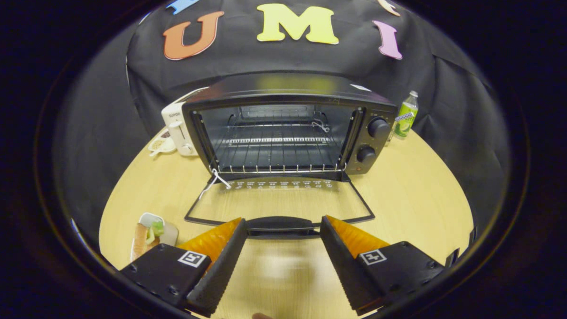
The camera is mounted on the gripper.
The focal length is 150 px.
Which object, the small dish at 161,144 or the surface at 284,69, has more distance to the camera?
The surface at 284,69.
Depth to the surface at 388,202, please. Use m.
About 0.235 m.
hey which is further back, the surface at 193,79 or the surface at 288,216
The surface at 193,79.
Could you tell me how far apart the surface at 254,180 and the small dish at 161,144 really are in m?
About 0.383 m.
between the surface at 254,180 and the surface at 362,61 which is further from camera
The surface at 362,61.
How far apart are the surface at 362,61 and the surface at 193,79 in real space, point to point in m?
About 0.743 m.
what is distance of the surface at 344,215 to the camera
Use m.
About 0.225 m.
